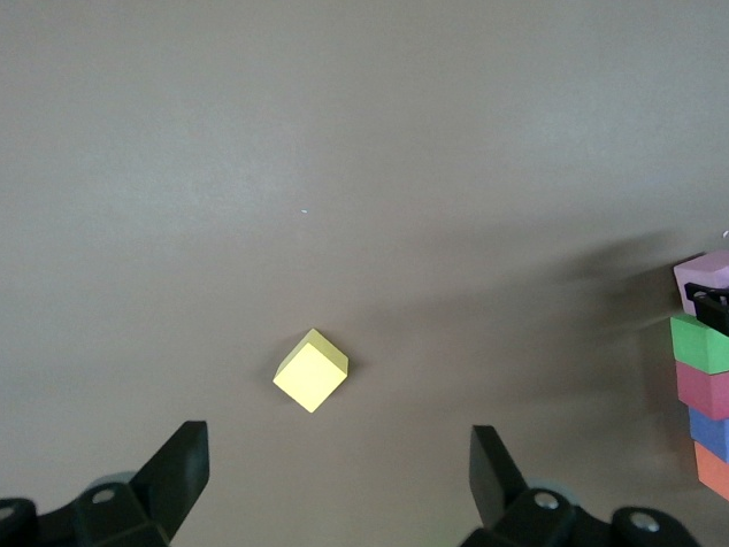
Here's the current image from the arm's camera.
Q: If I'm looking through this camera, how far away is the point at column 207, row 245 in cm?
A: 54.4 cm.
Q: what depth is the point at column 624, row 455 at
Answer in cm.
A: 59.9 cm.
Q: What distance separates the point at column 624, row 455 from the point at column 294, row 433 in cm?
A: 45.1 cm.
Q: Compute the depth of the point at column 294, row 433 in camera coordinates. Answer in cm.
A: 58.6 cm.
